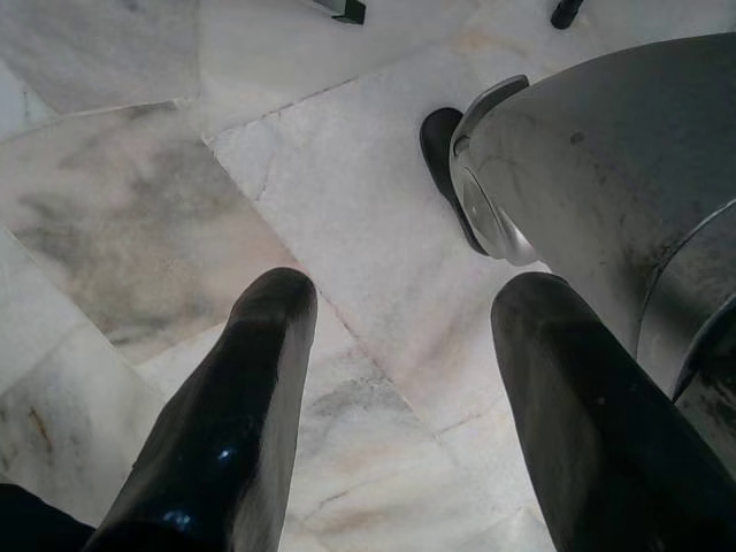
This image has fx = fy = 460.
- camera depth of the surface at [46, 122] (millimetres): 558
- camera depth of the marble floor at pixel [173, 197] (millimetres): 579
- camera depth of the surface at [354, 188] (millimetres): 573
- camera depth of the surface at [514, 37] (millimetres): 521
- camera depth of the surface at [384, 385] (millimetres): 643
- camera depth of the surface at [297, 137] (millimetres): 557
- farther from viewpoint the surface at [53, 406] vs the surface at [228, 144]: surface at [53, 406]
